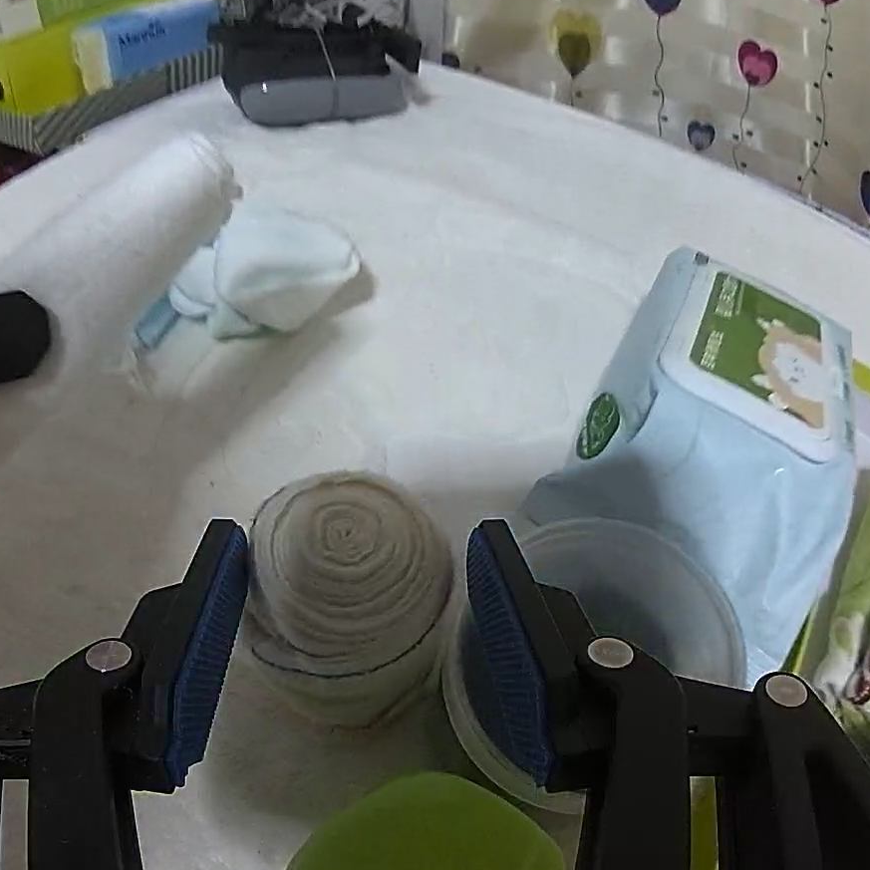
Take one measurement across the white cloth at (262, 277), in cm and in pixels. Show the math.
True span ≈ 6.5 cm
Opposite edges: (212, 333), (315, 220)
Apparent span = √((315 − 212)² + (333 − 220)²) = 153 px
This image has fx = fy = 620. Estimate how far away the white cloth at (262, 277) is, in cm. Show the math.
Distance = focal length × true span / apparent span = 620 × 6.5 / 153 = 26.3 cm
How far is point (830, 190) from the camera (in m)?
0.48
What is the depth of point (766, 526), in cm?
13.5
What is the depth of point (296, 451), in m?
0.23
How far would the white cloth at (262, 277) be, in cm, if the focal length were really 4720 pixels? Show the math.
Distance = focal length × true span / apparent span = 4720 × 6.5 / 153 = 200.5 cm
